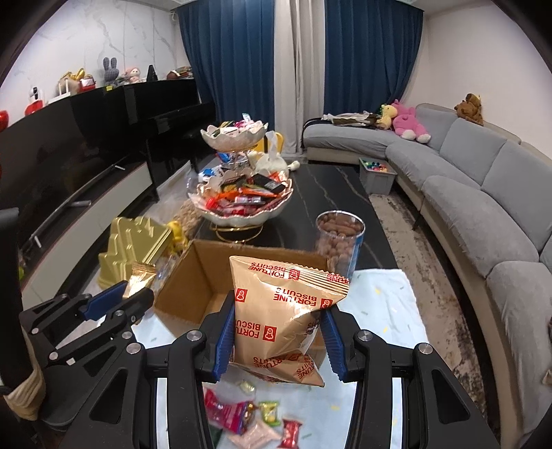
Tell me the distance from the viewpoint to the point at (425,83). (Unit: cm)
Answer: Roughly 162.7 cm
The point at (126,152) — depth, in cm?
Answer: Roughly 140.1 cm
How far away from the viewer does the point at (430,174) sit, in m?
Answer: Roughly 1.005 m
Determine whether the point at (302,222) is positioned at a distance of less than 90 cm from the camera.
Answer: Yes
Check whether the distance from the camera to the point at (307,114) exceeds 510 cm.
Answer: No
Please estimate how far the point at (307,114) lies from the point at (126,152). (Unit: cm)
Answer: Roughly 201.2 cm
